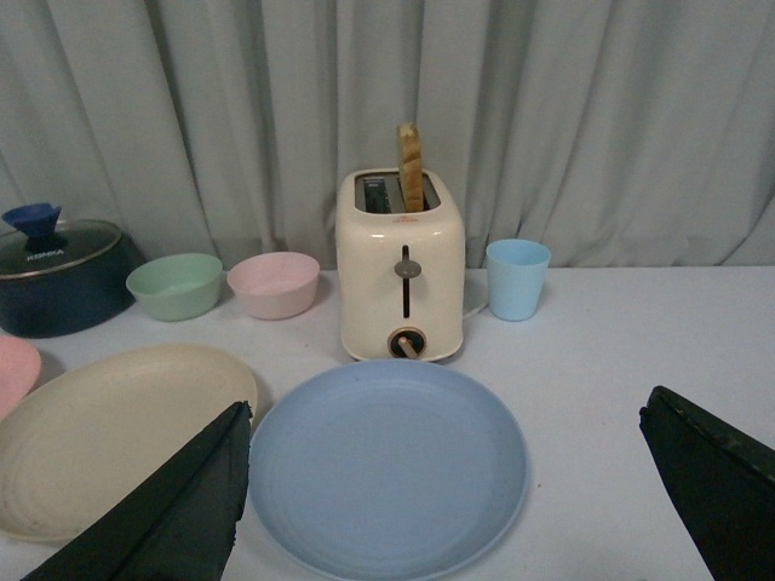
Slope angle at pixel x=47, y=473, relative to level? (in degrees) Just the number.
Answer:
9
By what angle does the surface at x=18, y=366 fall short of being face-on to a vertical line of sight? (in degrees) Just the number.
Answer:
31
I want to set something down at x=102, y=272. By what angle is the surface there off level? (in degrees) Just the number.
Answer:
89
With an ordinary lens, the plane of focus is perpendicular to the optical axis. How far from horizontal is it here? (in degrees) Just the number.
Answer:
60
